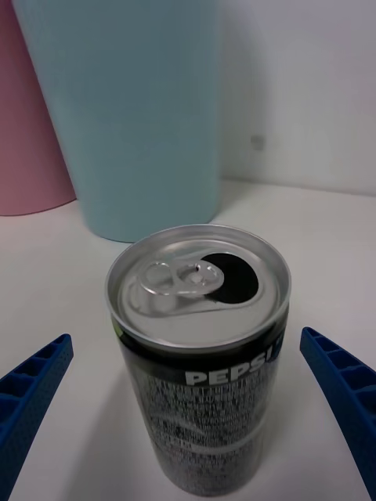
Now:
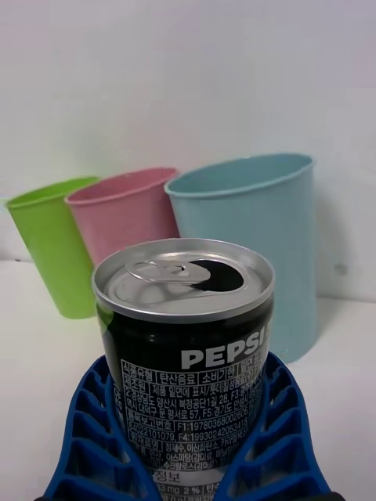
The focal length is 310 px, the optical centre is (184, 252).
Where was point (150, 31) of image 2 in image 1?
out of view
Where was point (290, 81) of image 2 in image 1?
out of view
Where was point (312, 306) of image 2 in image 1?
[209, 164]
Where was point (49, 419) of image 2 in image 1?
out of view
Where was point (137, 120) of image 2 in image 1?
out of view
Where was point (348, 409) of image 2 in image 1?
hidden
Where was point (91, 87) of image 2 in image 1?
out of view
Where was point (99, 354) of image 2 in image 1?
out of view
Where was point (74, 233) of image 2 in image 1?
out of view
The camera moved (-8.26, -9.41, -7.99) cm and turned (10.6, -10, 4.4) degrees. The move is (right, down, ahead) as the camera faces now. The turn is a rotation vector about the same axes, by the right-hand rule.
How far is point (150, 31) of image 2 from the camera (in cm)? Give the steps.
Match in image 1: out of view, so can't triangulate
Estimated depth ≈ 41.8 cm
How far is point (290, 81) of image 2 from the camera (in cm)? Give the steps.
Match in image 1: out of view, so can't triangulate
Estimated depth ≈ 36.3 cm
